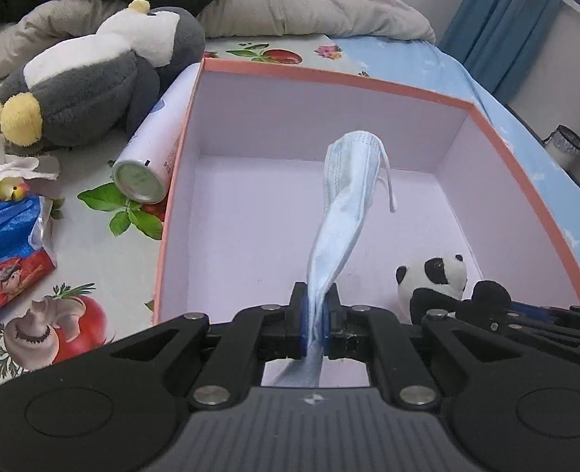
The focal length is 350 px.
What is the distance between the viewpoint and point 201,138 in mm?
333

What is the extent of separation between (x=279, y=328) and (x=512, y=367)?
0.064 m

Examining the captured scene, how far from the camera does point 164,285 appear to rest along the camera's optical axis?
0.163 m

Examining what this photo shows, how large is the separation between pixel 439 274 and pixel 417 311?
0.030 meters

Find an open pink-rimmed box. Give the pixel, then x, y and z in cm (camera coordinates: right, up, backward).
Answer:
(331, 78), at (3.7, 14.8, -30.4)

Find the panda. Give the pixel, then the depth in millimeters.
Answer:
(433, 279), 226 millimeters

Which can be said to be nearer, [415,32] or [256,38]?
[256,38]

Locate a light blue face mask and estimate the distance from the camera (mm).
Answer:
[345, 192], 167 mm

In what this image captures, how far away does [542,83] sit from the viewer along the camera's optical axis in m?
1.593

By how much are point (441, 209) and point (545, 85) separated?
2030 millimetres

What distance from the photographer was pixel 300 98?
0.317 meters

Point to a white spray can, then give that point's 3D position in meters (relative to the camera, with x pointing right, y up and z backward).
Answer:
(156,146), at (-0.124, 0.080, -0.296)

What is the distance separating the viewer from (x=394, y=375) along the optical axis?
65 mm

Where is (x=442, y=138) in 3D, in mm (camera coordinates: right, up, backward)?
(177, 112, -368)

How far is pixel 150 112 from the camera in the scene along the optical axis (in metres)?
0.326

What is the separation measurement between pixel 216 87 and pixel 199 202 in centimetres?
10.8

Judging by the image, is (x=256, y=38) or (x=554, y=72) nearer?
(x=256, y=38)

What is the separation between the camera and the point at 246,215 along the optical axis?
1.076 feet

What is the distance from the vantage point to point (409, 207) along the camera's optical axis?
0.378m

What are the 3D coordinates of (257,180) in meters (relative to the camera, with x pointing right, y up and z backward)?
(-0.034, 0.057, -0.356)
